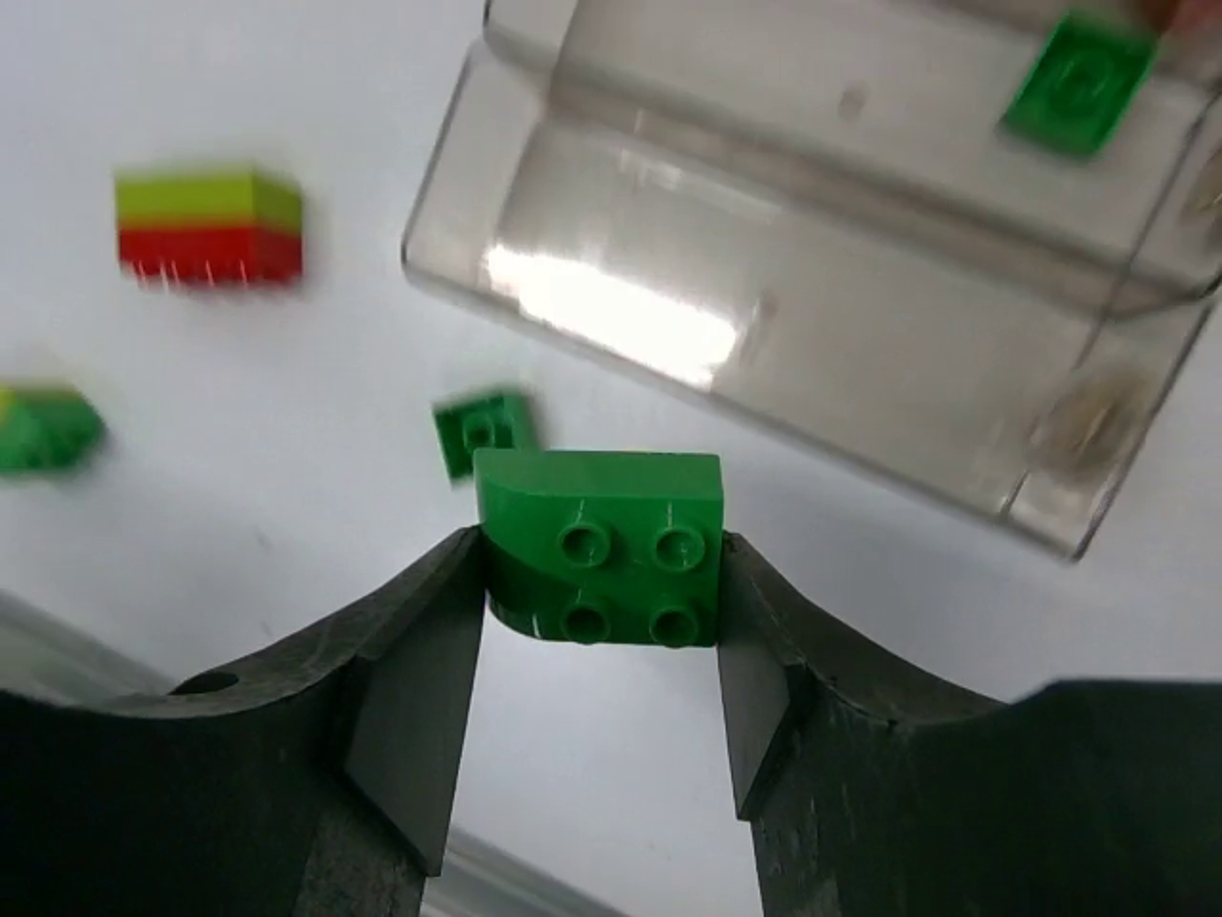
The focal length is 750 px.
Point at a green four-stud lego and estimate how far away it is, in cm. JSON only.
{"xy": [52, 428], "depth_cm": 32.2}
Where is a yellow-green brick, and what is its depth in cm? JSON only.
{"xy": [226, 195], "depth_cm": 28.8}
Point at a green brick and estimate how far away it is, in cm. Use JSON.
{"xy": [604, 539], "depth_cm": 12.9}
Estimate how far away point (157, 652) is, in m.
0.349
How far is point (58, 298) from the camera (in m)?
0.345
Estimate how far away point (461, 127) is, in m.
0.299
